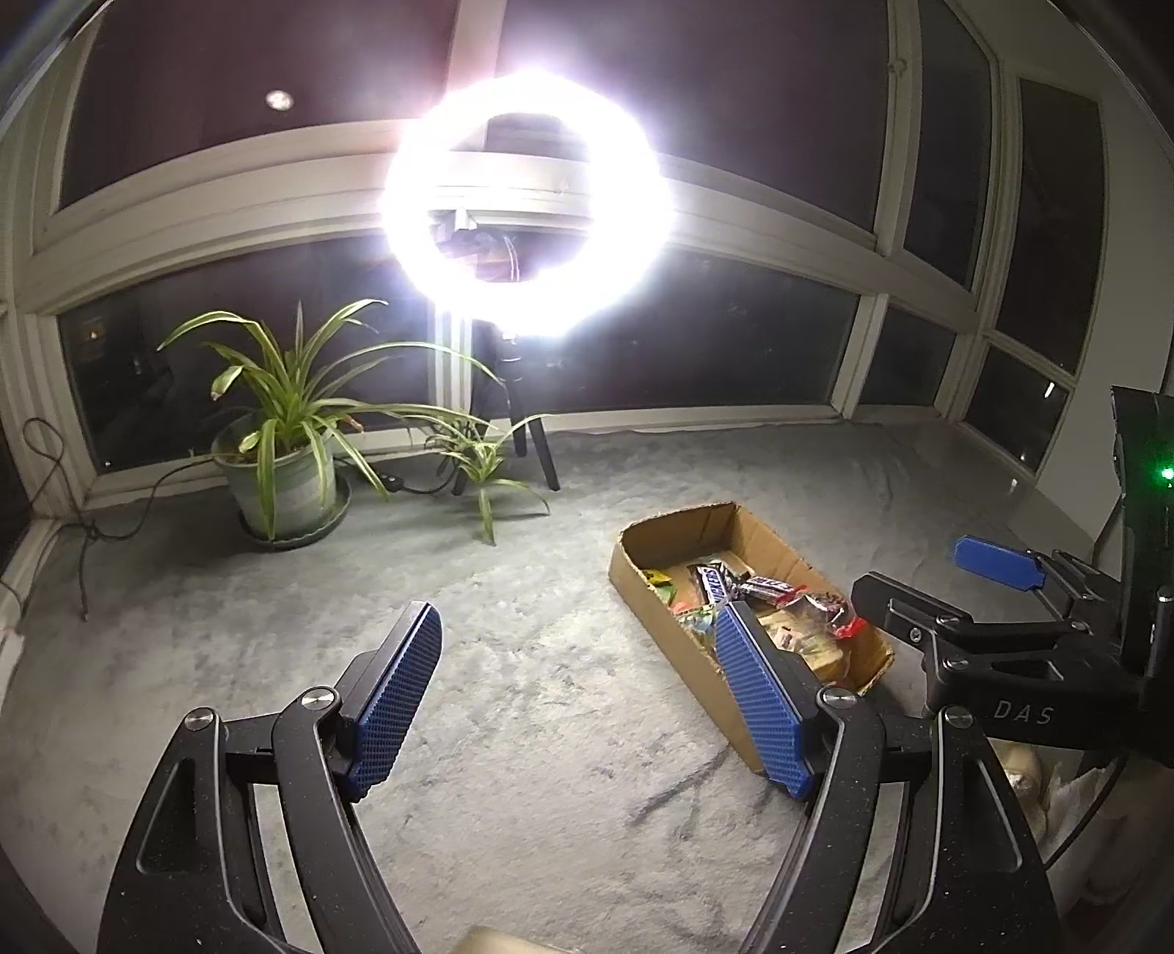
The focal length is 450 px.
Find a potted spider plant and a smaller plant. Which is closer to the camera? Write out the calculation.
Potted spider plant: pixel (295, 485), depth: about 40.6 cm
Smaller plant: pixel (475, 452), depth: about 47.8 cm
Depths: 40.6 < 47.8
Closer: potted spider plant
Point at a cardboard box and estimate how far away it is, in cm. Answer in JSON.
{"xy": [670, 541], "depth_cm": 47.9}
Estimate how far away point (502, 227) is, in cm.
50.7
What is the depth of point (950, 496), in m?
0.720
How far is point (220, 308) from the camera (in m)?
0.429
